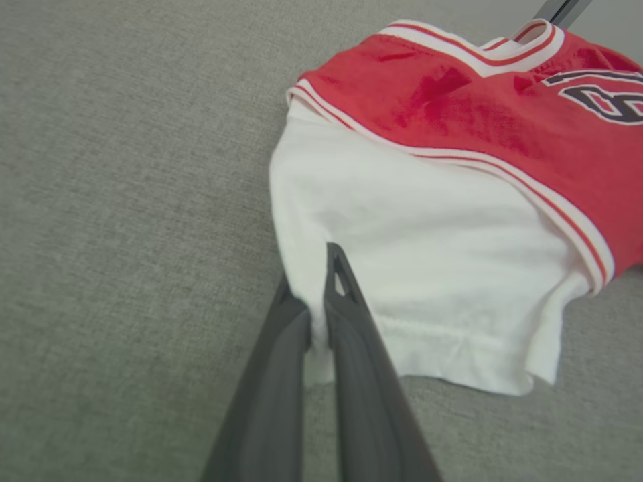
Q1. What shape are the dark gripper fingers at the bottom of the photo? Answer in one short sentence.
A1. They are long and narrow, tapering toward the tips.

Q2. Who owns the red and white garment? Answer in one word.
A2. Unknown

Q3. distance camera the white sleeve @ column 420, row 268
A3. 11.8 cm

Q4. Verify: the point at column 161, row 403 has smaller depth from the camera than the point at column 575, row 459. (Y/N)
A4. Y

Q5. Taking the point at column 37, row 429 as the reference, how far behind it is the point at column 627, row 166 in depth?
A5. 5.2 cm

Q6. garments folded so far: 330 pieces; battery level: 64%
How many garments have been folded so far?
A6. 330 pieces

Q7. Range to the point at column 547, row 238?
A7. 12.8 cm

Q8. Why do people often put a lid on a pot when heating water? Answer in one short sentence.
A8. A lid keeps heat in, so the water boils sooner.

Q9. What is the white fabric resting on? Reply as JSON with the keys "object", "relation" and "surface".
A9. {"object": "white fabric", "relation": "on", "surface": "grey surface"}

